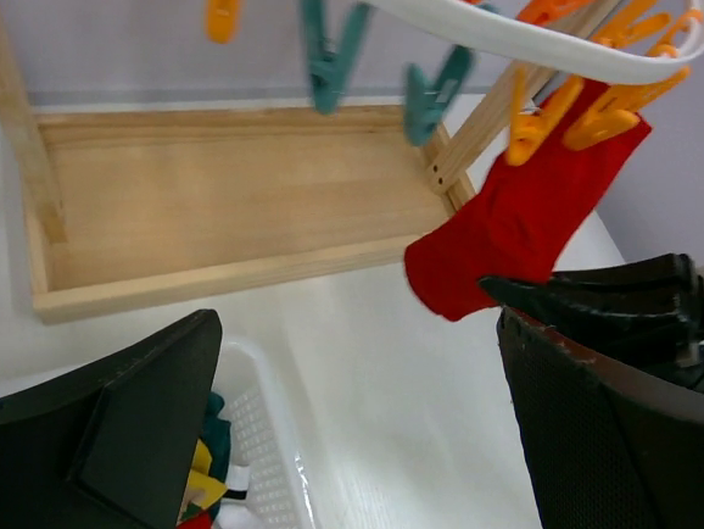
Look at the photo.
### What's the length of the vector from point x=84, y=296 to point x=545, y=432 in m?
0.469

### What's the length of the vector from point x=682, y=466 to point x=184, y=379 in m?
0.105

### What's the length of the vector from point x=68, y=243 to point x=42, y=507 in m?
0.535

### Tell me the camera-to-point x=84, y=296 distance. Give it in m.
0.464

